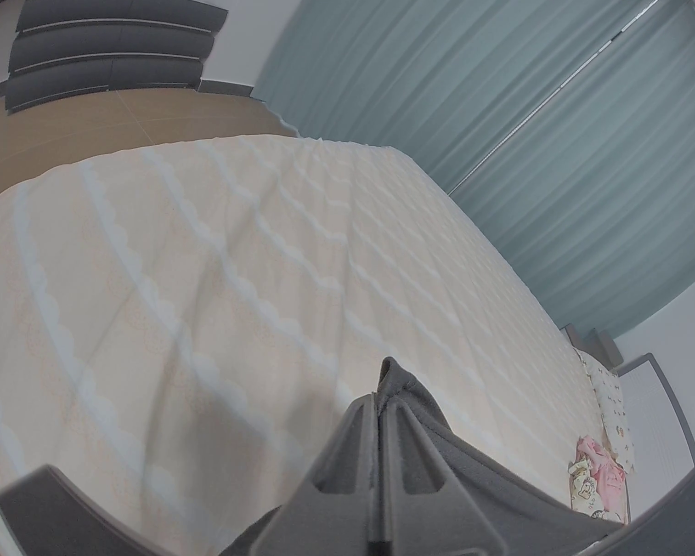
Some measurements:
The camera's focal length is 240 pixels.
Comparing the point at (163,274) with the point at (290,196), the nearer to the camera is the point at (163,274).
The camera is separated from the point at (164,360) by 6 inches.
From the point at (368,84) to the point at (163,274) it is 65 inches.
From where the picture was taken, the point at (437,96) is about 44 inches away.
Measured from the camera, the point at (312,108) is 59 inches away.
